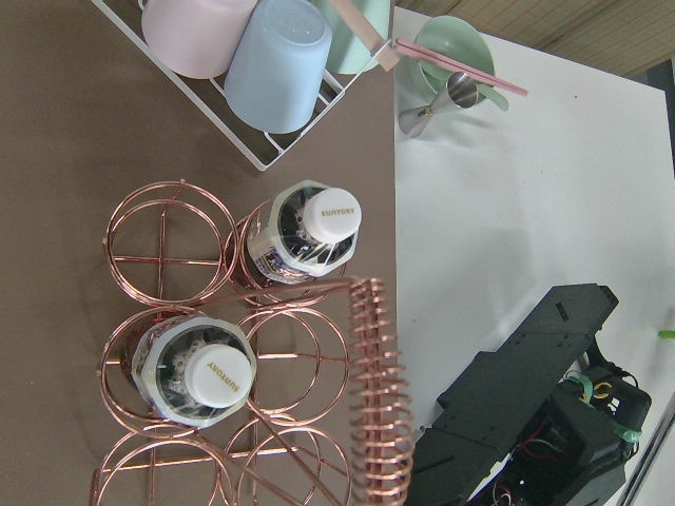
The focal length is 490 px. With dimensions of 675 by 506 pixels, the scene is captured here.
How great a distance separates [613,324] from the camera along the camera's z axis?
80.4cm

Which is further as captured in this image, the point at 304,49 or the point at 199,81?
the point at 199,81

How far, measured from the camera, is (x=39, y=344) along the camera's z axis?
400 mm

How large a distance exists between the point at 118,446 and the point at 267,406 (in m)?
0.13

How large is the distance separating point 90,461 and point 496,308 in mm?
538

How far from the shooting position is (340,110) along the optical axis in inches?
20.93

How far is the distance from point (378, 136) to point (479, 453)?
1.151 ft

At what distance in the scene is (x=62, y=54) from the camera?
0.43m

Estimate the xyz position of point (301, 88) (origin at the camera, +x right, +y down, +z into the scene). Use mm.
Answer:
(-30, -136, 397)

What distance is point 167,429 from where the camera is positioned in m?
0.43

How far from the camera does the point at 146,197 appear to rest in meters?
0.45

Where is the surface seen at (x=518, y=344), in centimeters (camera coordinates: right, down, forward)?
(22.8, 11.2, 62.1)

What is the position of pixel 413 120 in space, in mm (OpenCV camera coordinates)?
(106, -189, 686)

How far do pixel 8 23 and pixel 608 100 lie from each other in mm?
884

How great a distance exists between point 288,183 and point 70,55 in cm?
22.4

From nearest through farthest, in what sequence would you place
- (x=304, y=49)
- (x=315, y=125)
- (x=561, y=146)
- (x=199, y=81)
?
(x=304, y=49) → (x=199, y=81) → (x=315, y=125) → (x=561, y=146)

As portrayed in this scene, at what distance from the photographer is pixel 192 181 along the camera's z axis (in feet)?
1.52

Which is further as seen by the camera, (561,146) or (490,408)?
(561,146)

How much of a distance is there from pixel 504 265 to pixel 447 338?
0.494 ft

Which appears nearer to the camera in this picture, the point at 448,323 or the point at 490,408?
the point at 490,408

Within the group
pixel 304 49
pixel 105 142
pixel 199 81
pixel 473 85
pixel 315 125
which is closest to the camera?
pixel 304 49

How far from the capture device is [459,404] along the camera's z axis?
1.899 feet

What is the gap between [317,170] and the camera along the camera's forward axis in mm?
514
